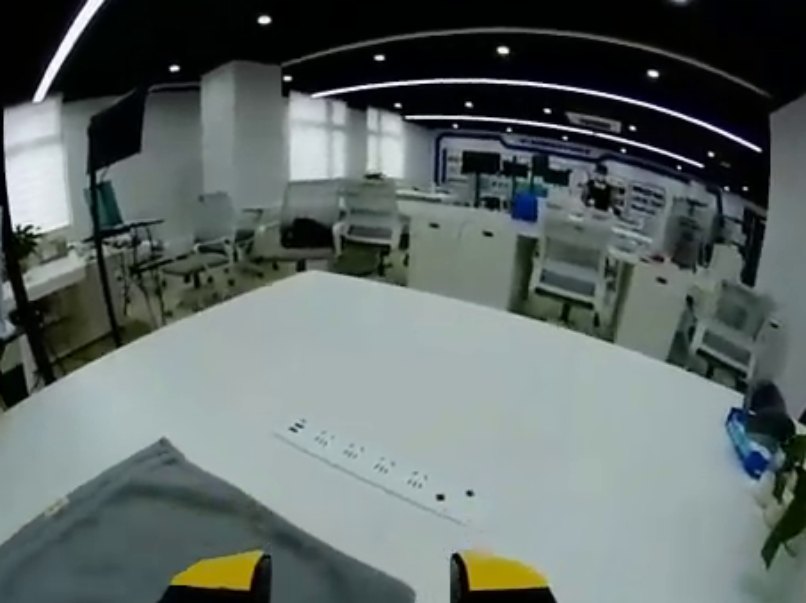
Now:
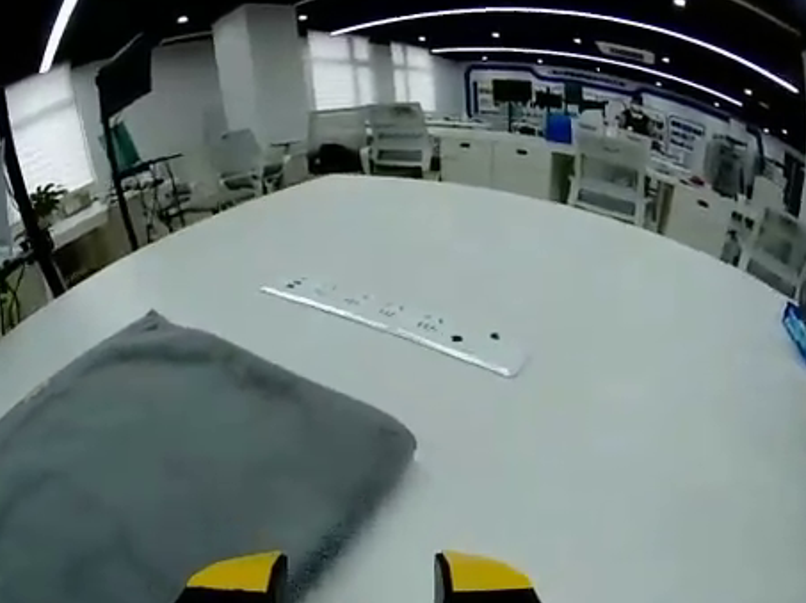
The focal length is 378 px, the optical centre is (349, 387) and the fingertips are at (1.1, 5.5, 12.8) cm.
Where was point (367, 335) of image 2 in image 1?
[366, 492]
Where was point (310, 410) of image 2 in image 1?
[338, 578]
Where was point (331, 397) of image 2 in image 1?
[354, 564]
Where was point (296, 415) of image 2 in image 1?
[325, 581]
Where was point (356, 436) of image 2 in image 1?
out of view
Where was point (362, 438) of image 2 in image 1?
out of view
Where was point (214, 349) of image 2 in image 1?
[239, 502]
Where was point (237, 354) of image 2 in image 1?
[263, 513]
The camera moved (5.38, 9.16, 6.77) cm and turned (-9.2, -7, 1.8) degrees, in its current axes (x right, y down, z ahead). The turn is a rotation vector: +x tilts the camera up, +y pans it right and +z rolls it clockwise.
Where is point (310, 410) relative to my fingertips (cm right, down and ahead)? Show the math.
In image 1: (338, 578)
Lens distortion: too large to triangulate
Depth ≈ 23.9 cm
Right of the camera = (x − centre x) × depth / focal length = (310 − 349) × 23.9 / 378 = -2.5 cm
Down from the camera = (y − centre y) × depth / focal length = (410 − 387) × 23.9 / 378 = 1.5 cm
From the fingertips = (right, down, depth) − fingertips = (-2.5, 1.5, 23.9) − (1.1, 5.5, 12.8) = (-3.6, -4.0, 11.1) cm
Between the fingers? no
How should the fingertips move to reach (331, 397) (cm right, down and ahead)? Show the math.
In image 1: (354, 564)
Lens distortion: too large to triangulate
Depth ≈ 23.8 cm
Right of the camera = (x − centre x) × depth / focal length = (331 − 349) × 23.8 / 378 = -1.1 cm
Down from the camera = (y − centre y) × depth / focal length = (397 − 387) × 23.8 / 378 = 0.6 cm
From the fingertips = (right, down, depth) − fingertips = (-1.1, 0.6, 23.8) − (1.1, 5.5, 12.8) = (-2.2, -4.9, 11.0) cm
Between the fingers? no
